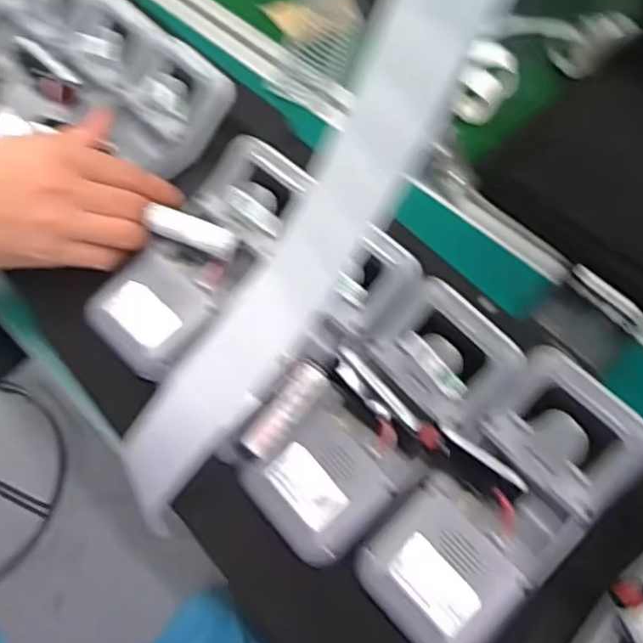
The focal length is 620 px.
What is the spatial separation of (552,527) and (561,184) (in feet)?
1.755

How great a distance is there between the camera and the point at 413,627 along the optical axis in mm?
352

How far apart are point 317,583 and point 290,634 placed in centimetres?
3.0

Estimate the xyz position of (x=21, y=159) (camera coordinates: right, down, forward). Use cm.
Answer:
(-18.1, -9.8, 35.9)

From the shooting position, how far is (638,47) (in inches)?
26.94

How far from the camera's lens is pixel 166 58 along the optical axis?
0.467 metres

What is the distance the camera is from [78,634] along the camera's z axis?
3.393 ft

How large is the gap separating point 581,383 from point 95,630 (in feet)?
3.119

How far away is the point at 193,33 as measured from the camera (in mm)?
568

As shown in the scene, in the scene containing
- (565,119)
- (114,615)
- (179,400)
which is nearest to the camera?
(179,400)

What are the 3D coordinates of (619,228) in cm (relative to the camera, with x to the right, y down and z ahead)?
(34.4, -11.1, 73.3)

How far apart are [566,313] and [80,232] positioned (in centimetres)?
33.6

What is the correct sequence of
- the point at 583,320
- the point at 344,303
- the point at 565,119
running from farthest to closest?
1. the point at 565,119
2. the point at 583,320
3. the point at 344,303

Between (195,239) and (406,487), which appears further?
(195,239)

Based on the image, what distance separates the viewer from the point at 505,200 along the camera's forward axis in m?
0.508

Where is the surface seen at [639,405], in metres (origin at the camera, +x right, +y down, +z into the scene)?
(0.204, 0.051, 0.425)

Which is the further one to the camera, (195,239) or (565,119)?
(565,119)

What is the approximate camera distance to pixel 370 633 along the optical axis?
36.0 cm

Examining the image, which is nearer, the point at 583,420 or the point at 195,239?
the point at 583,420

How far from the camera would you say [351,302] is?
0.401 metres

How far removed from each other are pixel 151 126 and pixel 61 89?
82mm

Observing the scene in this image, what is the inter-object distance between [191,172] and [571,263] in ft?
0.974

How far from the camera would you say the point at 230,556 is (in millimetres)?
374
